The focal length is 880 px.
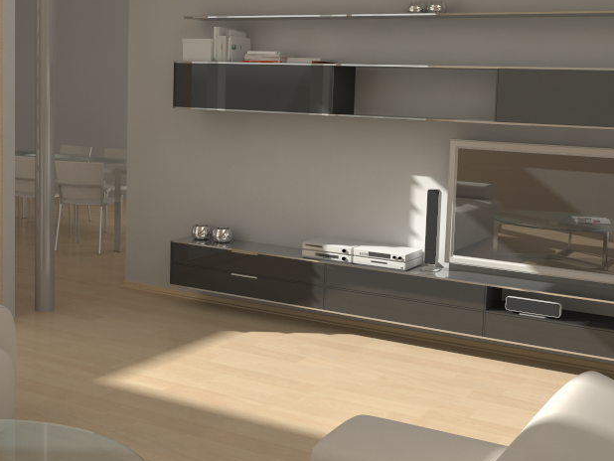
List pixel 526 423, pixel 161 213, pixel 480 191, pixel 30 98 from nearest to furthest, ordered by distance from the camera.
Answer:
1. pixel 526 423
2. pixel 480 191
3. pixel 161 213
4. pixel 30 98

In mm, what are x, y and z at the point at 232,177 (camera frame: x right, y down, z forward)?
(-507, -365, 6027)

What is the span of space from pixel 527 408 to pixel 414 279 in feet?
3.57

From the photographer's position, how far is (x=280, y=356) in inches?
198

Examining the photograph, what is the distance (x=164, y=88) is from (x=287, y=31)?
1.08 metres

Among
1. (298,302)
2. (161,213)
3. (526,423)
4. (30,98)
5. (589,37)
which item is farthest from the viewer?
(30,98)

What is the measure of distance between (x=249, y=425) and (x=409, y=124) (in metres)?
2.21

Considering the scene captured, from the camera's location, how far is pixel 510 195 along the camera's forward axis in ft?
16.4

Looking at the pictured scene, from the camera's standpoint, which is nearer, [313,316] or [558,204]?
[558,204]

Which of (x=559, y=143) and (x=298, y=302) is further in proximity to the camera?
(x=298, y=302)

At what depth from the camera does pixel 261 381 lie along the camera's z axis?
459cm

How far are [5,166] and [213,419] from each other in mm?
2353

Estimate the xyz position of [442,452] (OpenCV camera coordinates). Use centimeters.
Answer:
(35, 57, 230)

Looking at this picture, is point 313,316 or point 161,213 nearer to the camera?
point 313,316

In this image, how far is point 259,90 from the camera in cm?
548

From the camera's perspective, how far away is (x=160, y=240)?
6404 mm

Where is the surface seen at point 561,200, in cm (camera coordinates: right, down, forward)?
(141, -17, 486)

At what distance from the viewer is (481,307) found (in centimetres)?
495

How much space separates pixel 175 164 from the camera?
626cm

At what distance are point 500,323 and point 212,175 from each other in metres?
2.29

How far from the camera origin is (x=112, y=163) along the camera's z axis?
835cm

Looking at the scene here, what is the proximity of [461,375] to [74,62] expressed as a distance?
8.47 metres

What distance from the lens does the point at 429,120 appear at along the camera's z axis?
4956mm
